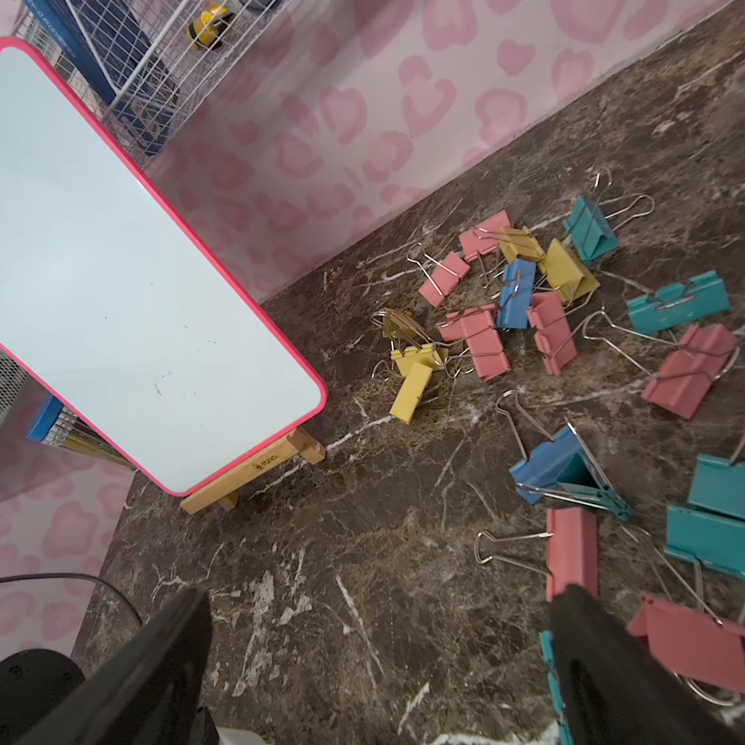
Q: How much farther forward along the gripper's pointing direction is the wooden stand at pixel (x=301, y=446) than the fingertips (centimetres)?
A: It's 28.1 centimetres.
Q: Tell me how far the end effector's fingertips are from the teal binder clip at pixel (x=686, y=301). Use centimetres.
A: 27.2 centimetres in a straight line.
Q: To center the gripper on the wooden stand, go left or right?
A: Left!
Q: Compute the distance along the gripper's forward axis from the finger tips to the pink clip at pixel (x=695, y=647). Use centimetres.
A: Approximately 5.4 centimetres.
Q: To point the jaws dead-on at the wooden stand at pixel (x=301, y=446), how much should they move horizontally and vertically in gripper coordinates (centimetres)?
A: In the gripper's frame, pointing the fingers straight at the wooden stand at pixel (x=301, y=446) calls for a shift of 7.5 centimetres to the left and 15.9 centimetres down.
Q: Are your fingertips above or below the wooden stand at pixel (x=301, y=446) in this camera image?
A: In the camera image, the fingertips are below the wooden stand at pixel (x=301, y=446).
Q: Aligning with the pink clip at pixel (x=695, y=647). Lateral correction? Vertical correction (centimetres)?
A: The move is 14.3 centimetres to the right and 9.7 centimetres down.
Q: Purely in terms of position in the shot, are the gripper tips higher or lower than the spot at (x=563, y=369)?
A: The gripper tips are lower in the shot.
